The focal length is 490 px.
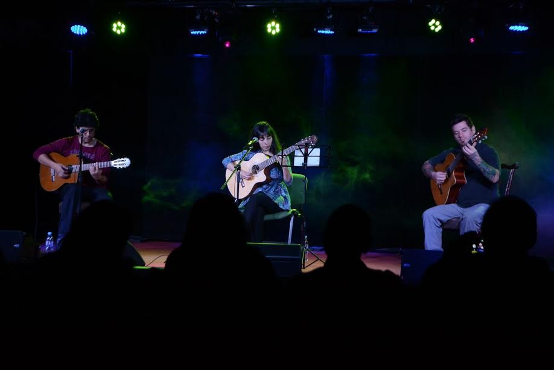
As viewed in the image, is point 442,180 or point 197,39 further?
point 197,39

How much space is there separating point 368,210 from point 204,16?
11.7ft

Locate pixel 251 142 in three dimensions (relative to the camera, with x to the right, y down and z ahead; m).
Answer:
(-0.28, -0.47, 5.37)

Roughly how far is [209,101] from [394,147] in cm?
283

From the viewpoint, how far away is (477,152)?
480cm

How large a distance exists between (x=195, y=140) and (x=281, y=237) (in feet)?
6.40

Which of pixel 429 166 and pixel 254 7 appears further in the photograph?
pixel 254 7

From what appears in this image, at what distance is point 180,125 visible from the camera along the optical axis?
745cm

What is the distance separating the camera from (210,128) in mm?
7359

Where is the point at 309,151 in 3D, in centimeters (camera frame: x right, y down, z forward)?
(33, -34, 497)

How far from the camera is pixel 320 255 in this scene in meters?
6.66

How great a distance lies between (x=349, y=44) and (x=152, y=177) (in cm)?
353

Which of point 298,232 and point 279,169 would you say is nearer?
point 279,169

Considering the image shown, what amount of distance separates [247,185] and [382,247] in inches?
97.0

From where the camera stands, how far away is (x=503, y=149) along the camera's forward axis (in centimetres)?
671

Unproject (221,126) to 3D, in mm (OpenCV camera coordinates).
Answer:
(-827, -877, 7312)

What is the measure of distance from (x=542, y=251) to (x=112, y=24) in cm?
683

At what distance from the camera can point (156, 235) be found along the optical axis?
751cm

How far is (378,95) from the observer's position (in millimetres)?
6953

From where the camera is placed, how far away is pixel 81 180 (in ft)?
17.0

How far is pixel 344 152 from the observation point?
7.02 m
